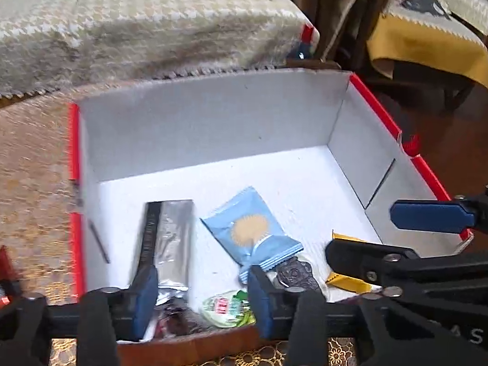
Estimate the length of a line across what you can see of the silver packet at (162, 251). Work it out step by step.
Physical size ≈ 4.0 cm
Edges: (140, 250), (190, 253)
Size in pixels = √((190 − 140)² + (253 − 250)²) = 50 px
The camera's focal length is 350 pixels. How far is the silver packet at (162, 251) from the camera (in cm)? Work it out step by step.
Distance = focal length × physical size / size in pixels = 350 × 4.0 / 50 = 28.0 cm
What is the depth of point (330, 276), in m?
0.287
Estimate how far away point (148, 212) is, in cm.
30.4
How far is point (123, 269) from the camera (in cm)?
29.3
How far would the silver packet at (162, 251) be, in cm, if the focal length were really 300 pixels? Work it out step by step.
Distance = focal length × physical size / size in pixels = 300 × 4.0 / 50 = 24.0 cm
